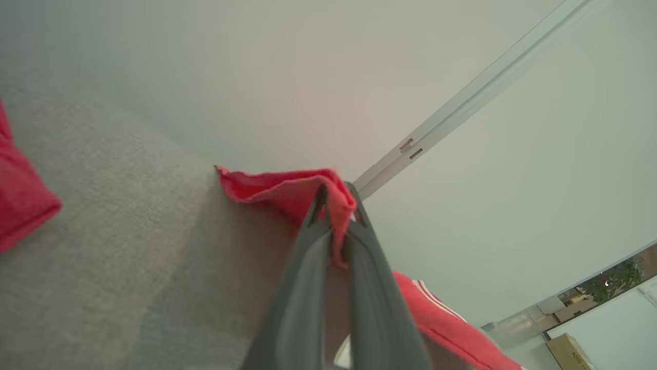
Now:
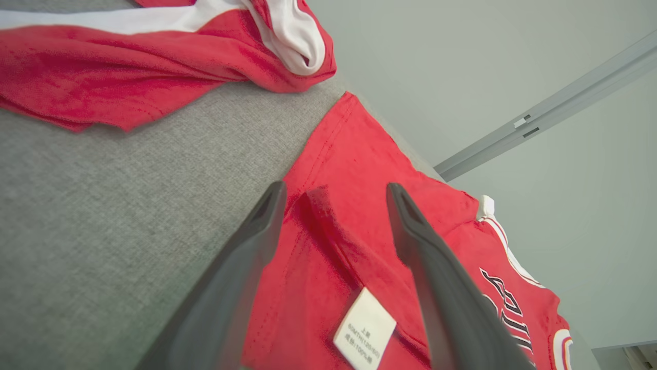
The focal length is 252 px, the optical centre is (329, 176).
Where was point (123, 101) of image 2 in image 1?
out of view
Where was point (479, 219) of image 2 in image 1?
hidden
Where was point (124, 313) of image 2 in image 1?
out of view
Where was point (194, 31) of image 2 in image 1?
out of view
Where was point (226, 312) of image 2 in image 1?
on the gripper
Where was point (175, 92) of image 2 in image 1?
out of view
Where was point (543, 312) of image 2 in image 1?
out of view
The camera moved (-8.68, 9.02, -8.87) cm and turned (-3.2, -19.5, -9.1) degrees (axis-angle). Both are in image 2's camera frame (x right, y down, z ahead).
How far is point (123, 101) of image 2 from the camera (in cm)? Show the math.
In image 1: out of view, so can't triangulate
Depth ≈ 10.8 cm
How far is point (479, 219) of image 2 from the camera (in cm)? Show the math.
In image 1: hidden, so can't triangulate
Depth ≈ 33.6 cm
